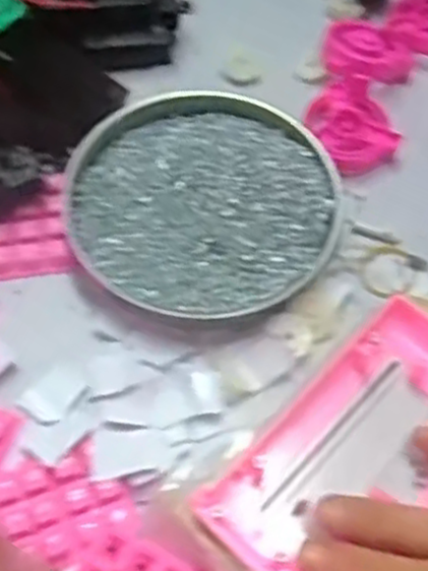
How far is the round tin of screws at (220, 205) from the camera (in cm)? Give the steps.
Endpoints: (62, 208), (345, 210)
True size ~ 14.7 cm
Apparent size = sqrt((345 - 62)**2 + (210 - 208)**2) = 283 px
Focal length ~ 790 px
Depth = focal length * true size / apparent size = 790 * 14.7 / 283 = 41.0 cm
